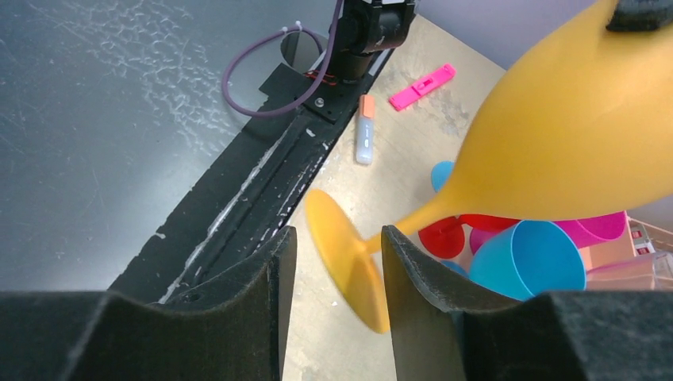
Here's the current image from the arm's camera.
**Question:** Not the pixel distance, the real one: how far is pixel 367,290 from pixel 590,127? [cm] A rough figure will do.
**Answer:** 10 centimeters

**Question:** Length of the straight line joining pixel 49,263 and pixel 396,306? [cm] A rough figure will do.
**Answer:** 37 centimeters

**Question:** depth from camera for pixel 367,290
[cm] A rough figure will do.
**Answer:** 15 centimeters

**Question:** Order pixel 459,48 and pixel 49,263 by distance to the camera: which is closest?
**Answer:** Pixel 49,263

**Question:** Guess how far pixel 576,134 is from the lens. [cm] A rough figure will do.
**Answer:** 12 centimeters

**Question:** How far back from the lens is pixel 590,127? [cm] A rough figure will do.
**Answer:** 11 centimeters

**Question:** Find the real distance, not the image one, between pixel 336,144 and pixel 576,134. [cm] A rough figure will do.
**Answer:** 39 centimeters

